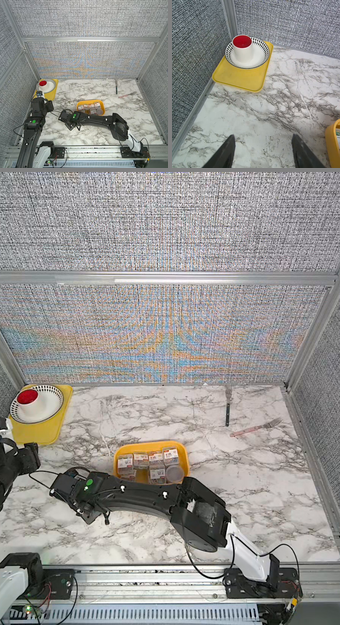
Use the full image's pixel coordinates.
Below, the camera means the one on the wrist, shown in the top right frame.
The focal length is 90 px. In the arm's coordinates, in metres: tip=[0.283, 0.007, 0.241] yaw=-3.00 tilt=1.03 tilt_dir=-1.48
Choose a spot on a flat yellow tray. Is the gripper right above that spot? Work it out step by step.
Flat yellow tray: pixel (241, 78)
Where the gripper would land: (255, 144)
Offset right in the image ≈ -0.070 m
Offset up in the image ≈ 0.225 m
Image right, in the arm's axes = (cos(yaw), sin(yaw)) = (cos(-3.00), sin(-3.00)) = (-0.990, -0.141)
Image up, in the arm's axes = (-sin(yaw), cos(yaw)) = (0.141, -0.990)
Move = offset right · image right + offset up · image up = -0.070 · (-0.990, -0.141) + 0.225 · (0.141, -0.990) = (0.101, -0.213) m
Target = tip + move = (0.283, 0.007) + (0.101, -0.213) = (0.384, -0.206) m
Length of the move = √(0.101² + (-0.213)²) = 0.236 m
Lined up (within 0.02 m)? 0.236 ≥ 0.02, so no
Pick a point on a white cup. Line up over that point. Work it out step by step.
White cup: pixel (242, 49)
Where the gripper would land: (255, 144)
Offset right in the image ≈ -0.065 m
Offset up in the image ≈ 0.301 m
Image right, in the arm's axes = (cos(yaw), sin(yaw)) = (cos(-3.00), sin(-3.00)) = (-0.990, -0.141)
Image up, in the arm's axes = (-sin(yaw), cos(yaw)) = (0.141, -0.990)
Move = offset right · image right + offset up · image up = -0.065 · (-0.990, -0.141) + 0.301 · (0.141, -0.990) = (0.107, -0.289) m
Target = tip + move = (0.283, 0.007) + (0.107, -0.289) = (0.390, -0.282) m
Length of the move = √(0.107² + (-0.289)²) = 0.308 m
Lined up before moving (within 0.02 m)? 0.308 ≥ 0.02, so no
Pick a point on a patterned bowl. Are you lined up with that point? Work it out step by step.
Patterned bowl: pixel (260, 58)
Where the gripper would land: (255, 144)
Offset right in the image ≈ 0.009 m
Offset up in the image ≈ 0.334 m
Image right, in the arm's axes = (cos(yaw), sin(yaw)) = (cos(-3.00), sin(-3.00)) = (-0.990, -0.141)
Image up, in the arm's axes = (-sin(yaw), cos(yaw)) = (0.141, -0.990)
Move = offset right · image right + offset up · image up = 0.009 · (-0.990, -0.141) + 0.334 · (0.141, -0.990) = (0.038, -0.332) m
Target = tip + move = (0.283, 0.007) + (0.038, -0.332) = (0.321, -0.325) m
Length of the move = √(0.038² + (-0.332)²) = 0.334 m
Lined up (within 0.02 m)? 0.334 ≥ 0.02, so no
